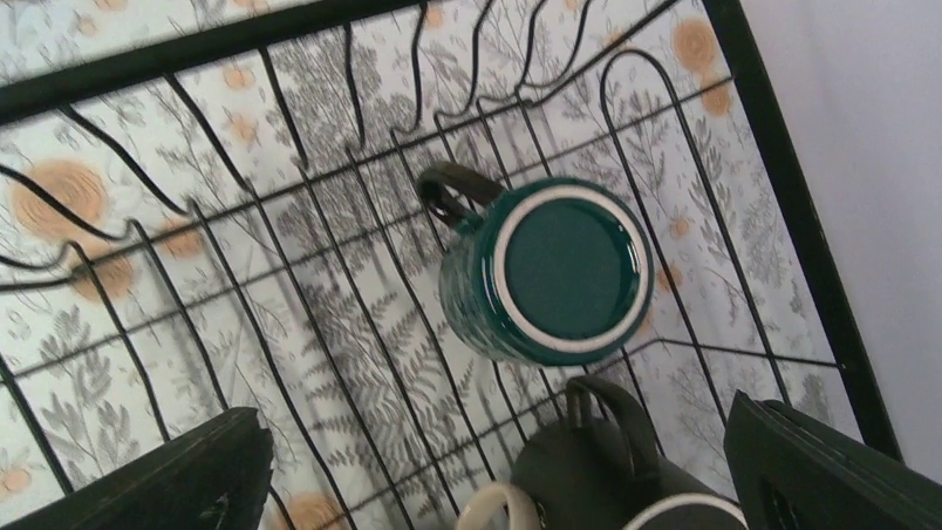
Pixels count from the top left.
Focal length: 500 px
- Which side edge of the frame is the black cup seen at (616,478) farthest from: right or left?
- left
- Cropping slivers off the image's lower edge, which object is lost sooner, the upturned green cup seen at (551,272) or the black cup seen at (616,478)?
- the black cup
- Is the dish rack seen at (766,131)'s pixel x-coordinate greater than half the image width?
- yes
